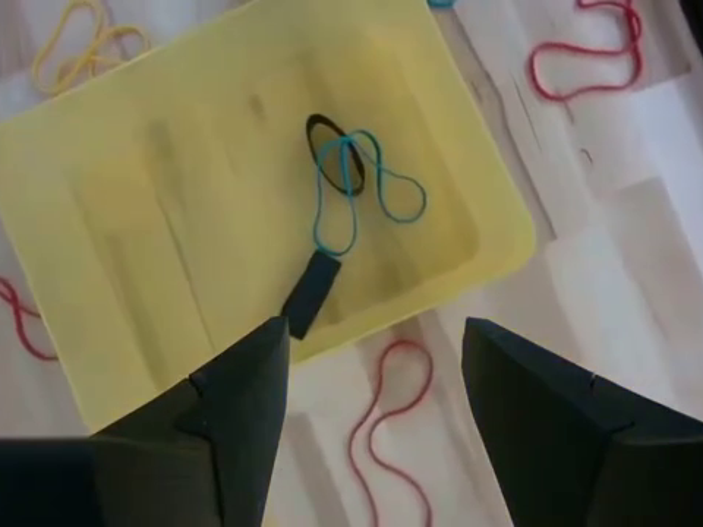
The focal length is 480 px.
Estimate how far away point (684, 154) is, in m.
0.297
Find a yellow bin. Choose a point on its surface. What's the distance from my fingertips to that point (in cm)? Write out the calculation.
Where the fingertips would meet: at (385, 344), depth ≈ 10.9 cm
Yellow bin: at (151, 173), depth ≈ 31.6 cm
Ahead = object depth − fingertip depth = 31.6 − 10.9 = 20.7 cm
Right of the fingertips ≈ -13.5 cm
Down from the fingertips ≈ -7.8 cm
Distance = √(ahead² + right² + down²) = √(20.7² + (-13.5)² + (-7.8)²) = 25.9 cm
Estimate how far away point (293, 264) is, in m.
0.309
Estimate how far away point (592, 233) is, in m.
0.299
